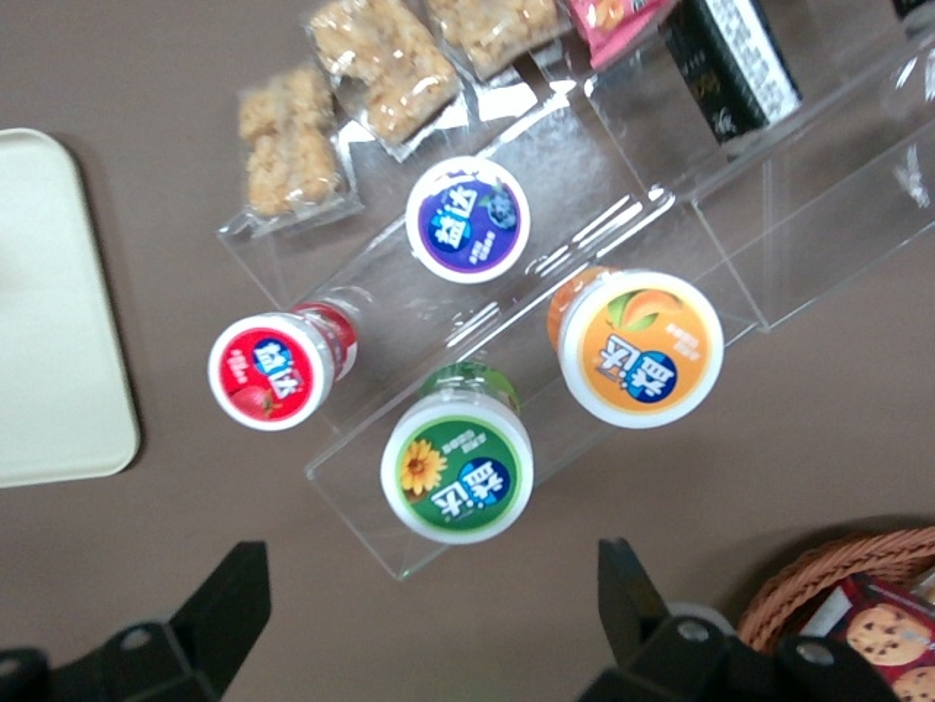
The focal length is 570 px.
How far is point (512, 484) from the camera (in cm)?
20.3
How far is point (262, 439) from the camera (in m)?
0.450
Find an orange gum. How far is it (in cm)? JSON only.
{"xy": [642, 347], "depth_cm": 19.2}
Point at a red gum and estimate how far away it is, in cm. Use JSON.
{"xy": [275, 367], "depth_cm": 26.2}
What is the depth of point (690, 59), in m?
0.282
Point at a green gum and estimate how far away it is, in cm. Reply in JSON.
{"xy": [456, 468], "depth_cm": 20.2}
